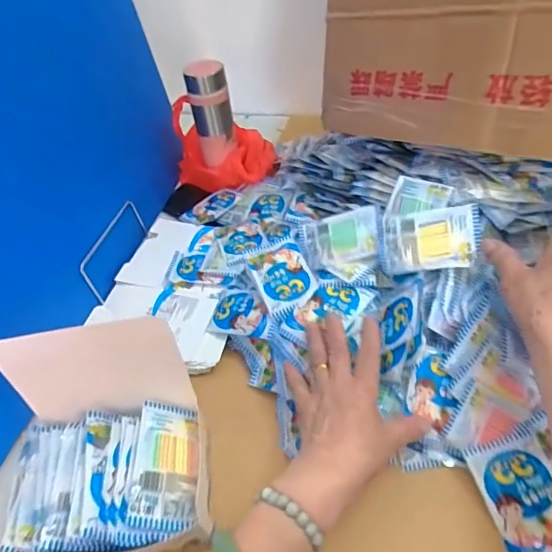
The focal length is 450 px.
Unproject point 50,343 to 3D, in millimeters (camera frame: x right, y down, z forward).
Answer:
(-174, 52, 348)

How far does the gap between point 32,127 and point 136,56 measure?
0.221 meters

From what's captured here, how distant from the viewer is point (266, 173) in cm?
75.7

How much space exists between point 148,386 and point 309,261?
0.243m

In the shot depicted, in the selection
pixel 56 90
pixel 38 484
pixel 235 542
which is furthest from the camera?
pixel 56 90

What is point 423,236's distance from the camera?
0.477 m

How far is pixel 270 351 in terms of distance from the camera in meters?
0.508

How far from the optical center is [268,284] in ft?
1.754

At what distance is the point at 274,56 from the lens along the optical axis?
0.977 m

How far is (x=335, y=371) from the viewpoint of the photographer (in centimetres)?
43.4

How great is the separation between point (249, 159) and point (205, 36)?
330mm

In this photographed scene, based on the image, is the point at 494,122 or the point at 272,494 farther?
the point at 494,122

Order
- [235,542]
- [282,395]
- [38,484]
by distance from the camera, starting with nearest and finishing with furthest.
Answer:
1. [235,542]
2. [38,484]
3. [282,395]

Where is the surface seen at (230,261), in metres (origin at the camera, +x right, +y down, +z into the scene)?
(-0.061, -0.019, 0.606)

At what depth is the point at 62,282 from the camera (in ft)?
2.218

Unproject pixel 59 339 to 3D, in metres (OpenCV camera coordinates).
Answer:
(-0.167, 0.049, 0.348)

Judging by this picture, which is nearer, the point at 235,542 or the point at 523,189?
the point at 235,542

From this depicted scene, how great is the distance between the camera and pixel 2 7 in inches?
19.42

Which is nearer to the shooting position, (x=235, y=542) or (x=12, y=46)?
(x=235, y=542)

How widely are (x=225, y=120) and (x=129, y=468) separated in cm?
54.7

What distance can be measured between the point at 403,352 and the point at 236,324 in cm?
19.2

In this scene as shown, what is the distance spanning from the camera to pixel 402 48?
1.621ft

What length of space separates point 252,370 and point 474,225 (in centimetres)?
28.7
